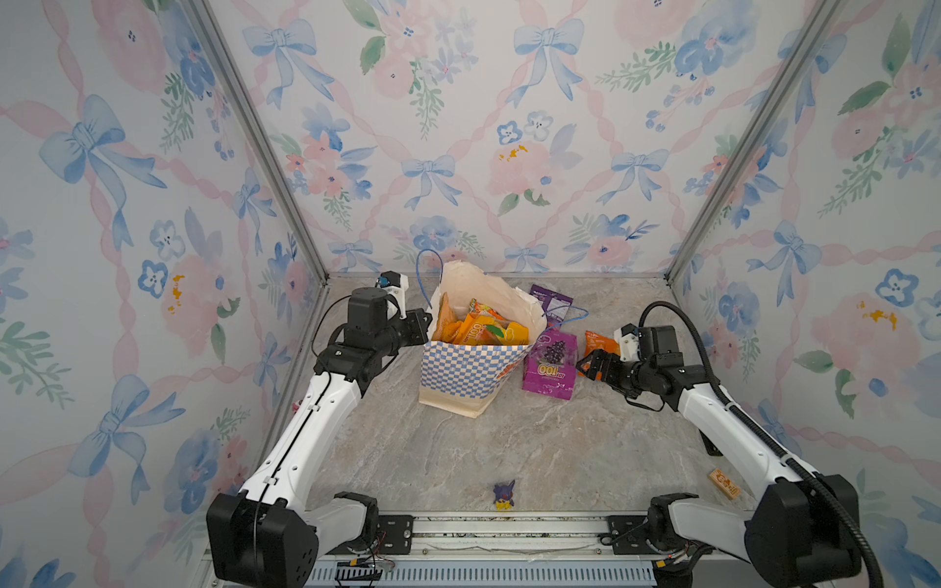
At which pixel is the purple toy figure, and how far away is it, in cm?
(503, 494), 75.8 cm
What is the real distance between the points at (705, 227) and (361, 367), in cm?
105.4
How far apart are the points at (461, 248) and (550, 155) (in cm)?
39.4
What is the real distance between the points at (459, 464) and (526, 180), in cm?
75.6
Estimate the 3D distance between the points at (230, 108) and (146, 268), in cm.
45.0
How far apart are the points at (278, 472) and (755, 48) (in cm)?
115.8
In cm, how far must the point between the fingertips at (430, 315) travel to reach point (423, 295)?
4.6
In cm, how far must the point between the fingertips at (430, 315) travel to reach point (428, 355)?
8.7
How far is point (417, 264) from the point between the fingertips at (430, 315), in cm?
11.5
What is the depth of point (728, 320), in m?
1.003
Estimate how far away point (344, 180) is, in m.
1.003
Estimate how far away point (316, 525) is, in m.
0.497
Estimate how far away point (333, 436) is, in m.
0.496
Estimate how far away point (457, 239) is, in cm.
116.8
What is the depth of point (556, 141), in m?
0.931
